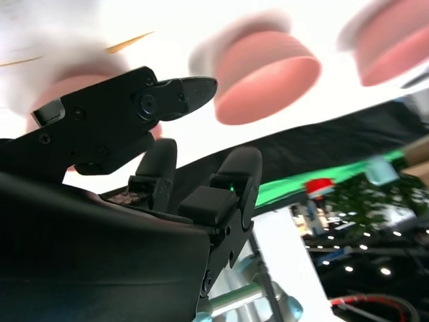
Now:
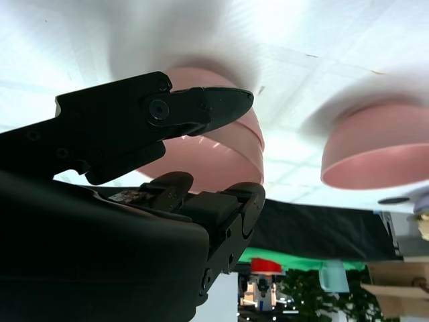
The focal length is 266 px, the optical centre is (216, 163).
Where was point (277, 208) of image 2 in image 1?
[306, 133]
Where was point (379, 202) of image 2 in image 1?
[401, 87]
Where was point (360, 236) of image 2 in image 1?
[390, 127]
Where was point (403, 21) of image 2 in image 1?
out of view
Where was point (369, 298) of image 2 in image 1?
[412, 183]
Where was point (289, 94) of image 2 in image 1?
[316, 28]
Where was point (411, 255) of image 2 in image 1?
out of view
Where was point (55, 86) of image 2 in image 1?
hidden
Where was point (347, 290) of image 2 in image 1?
[397, 177]
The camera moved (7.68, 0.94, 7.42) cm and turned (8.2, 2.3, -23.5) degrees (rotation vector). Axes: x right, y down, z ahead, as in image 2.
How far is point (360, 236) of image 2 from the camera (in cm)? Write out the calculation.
Match in image 1: (390, 127)
Lens distortion: small
With the camera's turn undone = (390, 127) rotated by (-8.2, -2.3, 23.5) degrees = (369, 234)
Parallax in x = 369 − 360 = 9 px, too small to triangulate
Depth by eye ≈ 84.6 cm
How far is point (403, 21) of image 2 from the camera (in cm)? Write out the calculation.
Match in image 1: out of view, so can't triangulate
Depth by eye ≈ 17.0 cm
